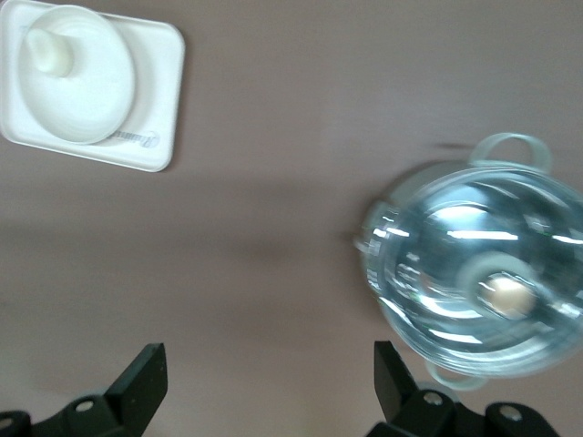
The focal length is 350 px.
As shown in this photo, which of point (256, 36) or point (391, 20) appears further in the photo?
point (256, 36)

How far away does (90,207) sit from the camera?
0.600 meters

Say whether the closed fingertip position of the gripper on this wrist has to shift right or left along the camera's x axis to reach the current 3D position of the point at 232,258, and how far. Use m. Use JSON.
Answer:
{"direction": "left", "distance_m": 0.089}

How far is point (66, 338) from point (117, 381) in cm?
68.2

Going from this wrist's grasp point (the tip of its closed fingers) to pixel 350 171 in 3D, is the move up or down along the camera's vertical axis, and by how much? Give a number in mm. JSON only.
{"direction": "up", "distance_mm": 131}

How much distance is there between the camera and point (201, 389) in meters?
0.638

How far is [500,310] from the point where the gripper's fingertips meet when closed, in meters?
0.281

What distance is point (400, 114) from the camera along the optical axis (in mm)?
496

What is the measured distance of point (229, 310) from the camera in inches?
23.56

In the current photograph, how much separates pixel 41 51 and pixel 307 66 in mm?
392

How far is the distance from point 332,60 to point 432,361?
421 mm

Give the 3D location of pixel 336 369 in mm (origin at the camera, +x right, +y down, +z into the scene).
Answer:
(72, 250, 588)

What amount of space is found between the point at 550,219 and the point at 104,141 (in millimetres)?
640

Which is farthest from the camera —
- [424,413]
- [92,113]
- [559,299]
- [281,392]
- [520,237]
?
[281,392]

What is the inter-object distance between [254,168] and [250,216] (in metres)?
0.075

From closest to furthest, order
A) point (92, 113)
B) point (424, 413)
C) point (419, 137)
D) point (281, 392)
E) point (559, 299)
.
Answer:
point (424, 413), point (559, 299), point (419, 137), point (92, 113), point (281, 392)

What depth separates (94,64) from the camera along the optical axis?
21.41 inches

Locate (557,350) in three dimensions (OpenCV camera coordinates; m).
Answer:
(0.296, 0.146, 0.391)

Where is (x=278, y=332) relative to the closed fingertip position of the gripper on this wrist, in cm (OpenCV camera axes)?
(-1.5, 13.0, 42.8)

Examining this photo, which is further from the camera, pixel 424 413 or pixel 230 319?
pixel 230 319

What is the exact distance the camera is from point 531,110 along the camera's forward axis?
0.469m

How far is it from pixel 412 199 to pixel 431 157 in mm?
138

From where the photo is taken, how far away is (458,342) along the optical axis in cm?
44.5

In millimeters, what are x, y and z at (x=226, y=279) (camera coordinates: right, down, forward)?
(-112, 100, 588)

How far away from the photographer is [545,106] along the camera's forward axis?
466 mm

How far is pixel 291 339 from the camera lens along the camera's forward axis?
1.935 feet

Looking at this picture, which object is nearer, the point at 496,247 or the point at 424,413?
the point at 424,413
